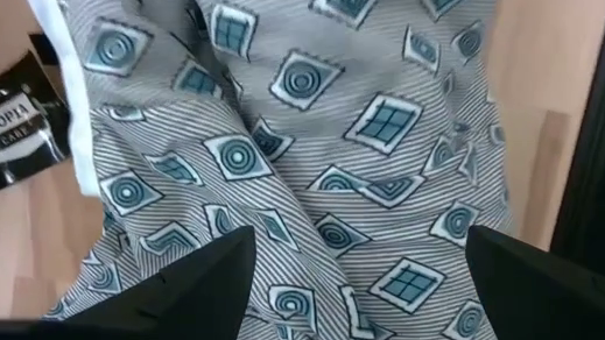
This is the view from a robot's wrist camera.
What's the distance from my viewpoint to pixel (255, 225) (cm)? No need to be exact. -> approx. 14 cm
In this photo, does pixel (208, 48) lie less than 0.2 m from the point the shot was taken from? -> yes
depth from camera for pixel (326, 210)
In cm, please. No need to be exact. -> approx. 14 cm
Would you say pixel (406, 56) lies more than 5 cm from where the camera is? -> yes
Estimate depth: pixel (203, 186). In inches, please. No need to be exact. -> approx. 6 in
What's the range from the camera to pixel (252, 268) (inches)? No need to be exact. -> approx. 4 in
